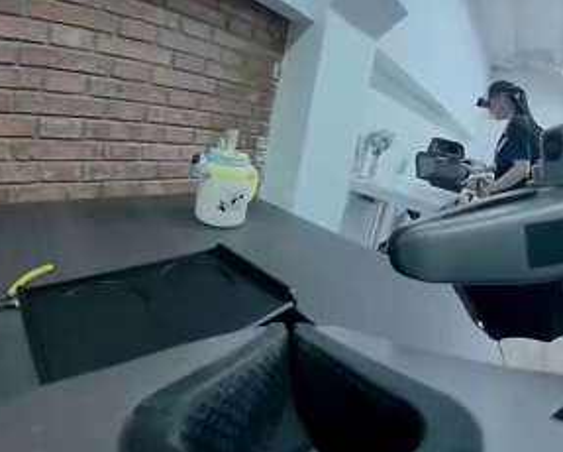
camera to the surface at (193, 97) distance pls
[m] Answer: Around 0.868 m.
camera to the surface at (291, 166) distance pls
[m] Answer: Around 1.132 m.
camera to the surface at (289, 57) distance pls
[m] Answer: Around 1.036 m.
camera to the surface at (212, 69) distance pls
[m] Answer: Around 0.875 m.
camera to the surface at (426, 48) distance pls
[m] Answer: Around 1.804 m.
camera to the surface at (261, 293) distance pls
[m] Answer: Around 0.322 m.
